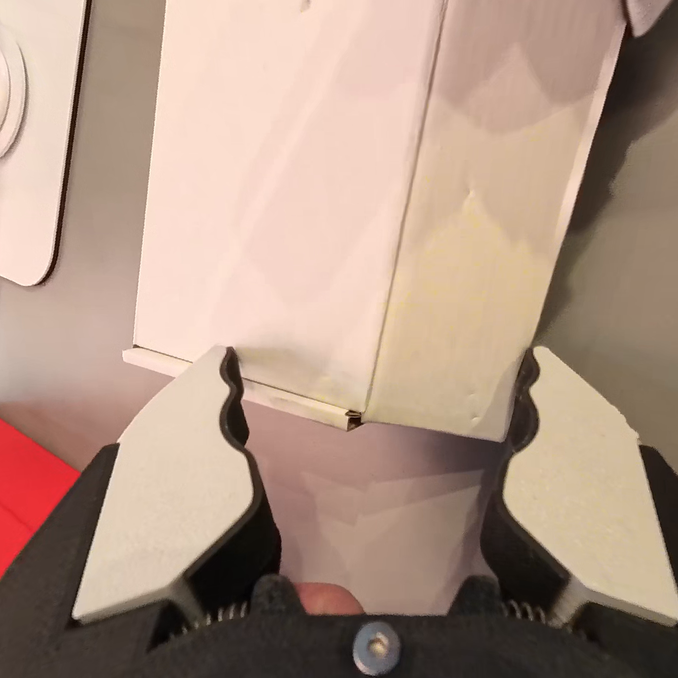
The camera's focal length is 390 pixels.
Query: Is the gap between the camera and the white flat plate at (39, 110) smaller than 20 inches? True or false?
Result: True
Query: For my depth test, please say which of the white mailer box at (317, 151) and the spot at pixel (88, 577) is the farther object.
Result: Comparing the white mailer box at (317, 151) with the spot at pixel (88, 577), the object at greater depth is the white mailer box at (317, 151).
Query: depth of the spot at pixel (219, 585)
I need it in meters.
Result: The distance between the lens and the spot at pixel (219, 585) is 0.064 meters.
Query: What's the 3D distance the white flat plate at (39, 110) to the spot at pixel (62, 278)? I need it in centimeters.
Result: From the white flat plate at (39, 110) to the spot at pixel (62, 278) it is 10.4 centimeters.
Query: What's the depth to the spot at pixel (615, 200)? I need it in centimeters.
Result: The distance from the camera to the spot at pixel (615, 200) is 13.1 centimeters.
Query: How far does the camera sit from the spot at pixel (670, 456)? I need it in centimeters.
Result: The z-distance from the camera to the spot at pixel (670, 456) is 11.8 centimeters.
